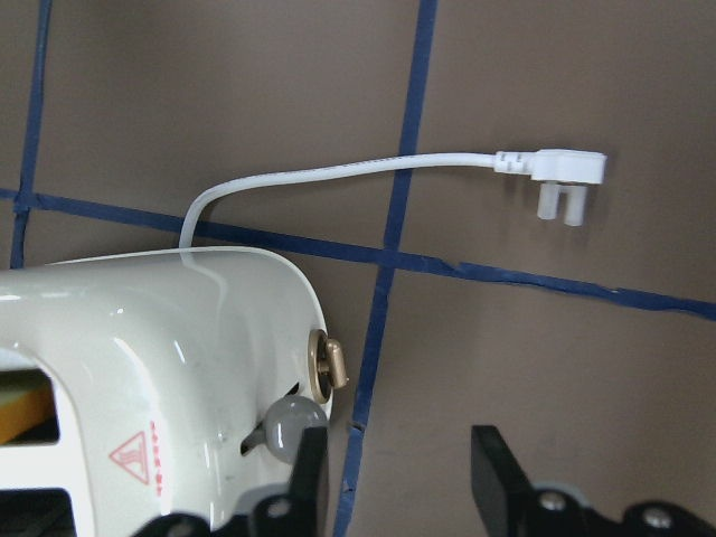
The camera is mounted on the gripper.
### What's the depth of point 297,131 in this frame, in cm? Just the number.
31.3

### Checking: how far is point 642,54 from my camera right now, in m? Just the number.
0.285

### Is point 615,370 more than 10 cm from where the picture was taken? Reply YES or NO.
YES

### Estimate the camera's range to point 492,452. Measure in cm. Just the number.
13.8

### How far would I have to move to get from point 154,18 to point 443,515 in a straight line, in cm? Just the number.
35.3

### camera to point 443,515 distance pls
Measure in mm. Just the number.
318

